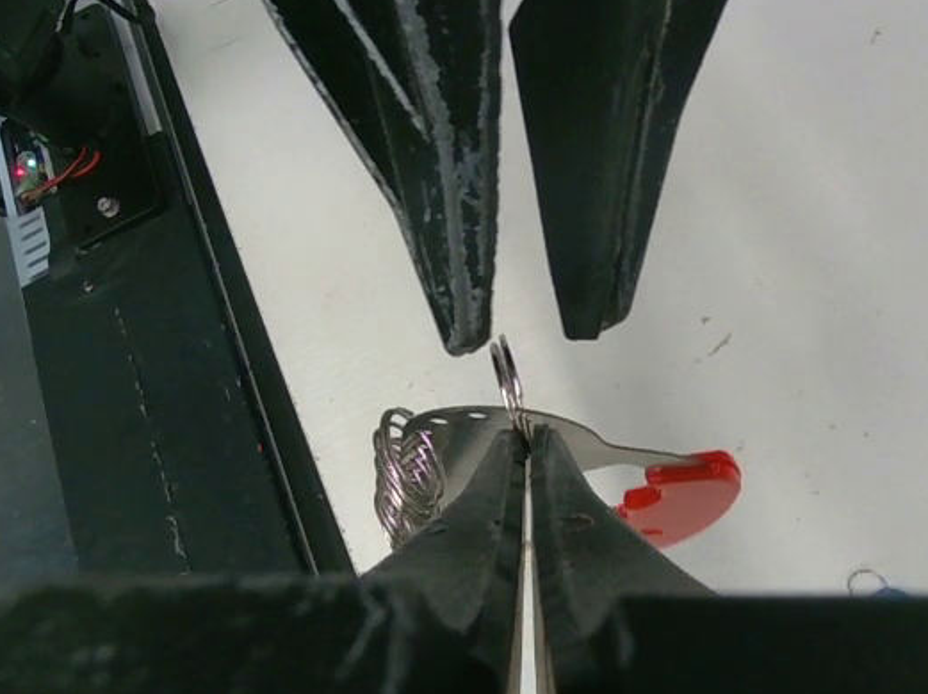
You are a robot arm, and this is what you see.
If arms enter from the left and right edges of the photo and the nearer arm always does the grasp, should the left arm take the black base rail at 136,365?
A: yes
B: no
A

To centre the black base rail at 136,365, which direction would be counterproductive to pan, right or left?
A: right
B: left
A

